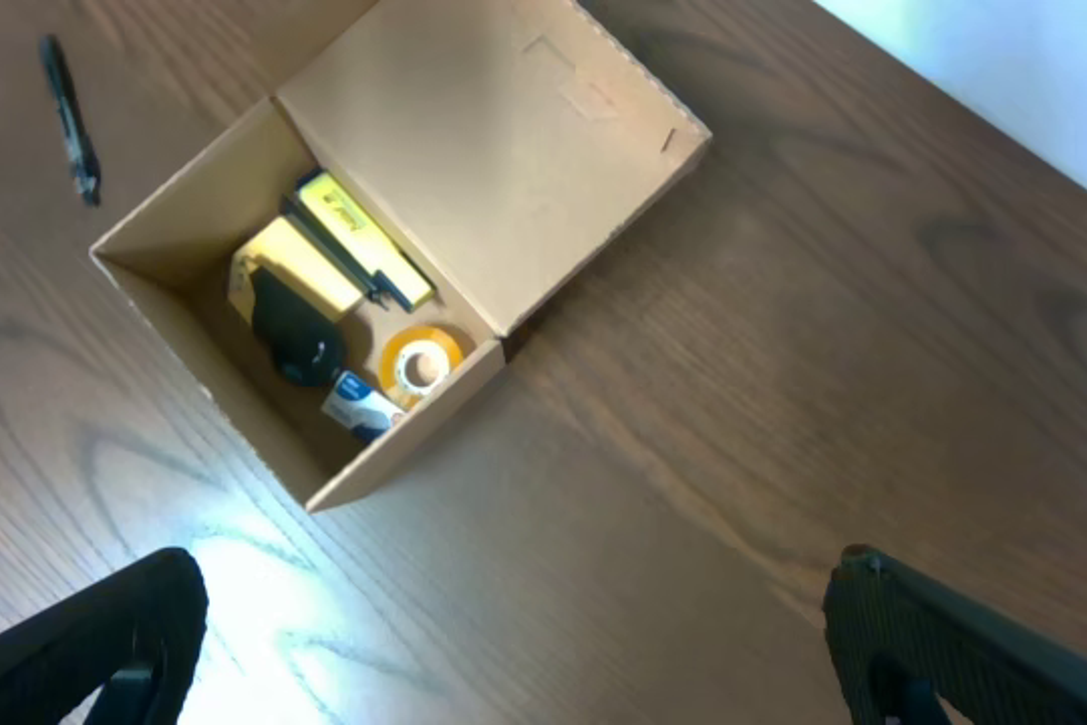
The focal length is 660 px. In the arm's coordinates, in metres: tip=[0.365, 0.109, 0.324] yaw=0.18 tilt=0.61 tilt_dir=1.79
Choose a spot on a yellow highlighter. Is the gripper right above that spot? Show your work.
Yellow highlighter: pixel (325, 198)
Where the gripper would land: (518, 508)
Gap right in the picture ≈ -0.125 m
Gap up in the picture ≈ 0.194 m
Picture right, in the arm's axes = (cos(yaw), sin(yaw)) = (cos(0.18), sin(0.18)) = (0.984, 0.179)
Picture up, in the arm's axes = (-sin(yaw), cos(yaw)) = (-0.179, 0.984)
Move = gap right * picture right + gap up * picture up = -0.125 * (0.984, 0.179) + 0.194 * (-0.179, 0.984) = (-0.158, 0.169) m
New position = tip + move = (0.365, 0.109) + (-0.158, 0.169) = (0.207, 0.278) m
Distance to move = sqrt((-0.158)^2 + 0.169^2) = 0.231 m
Lined up (within 0.02 m)? 0.231 >= 0.02, so no
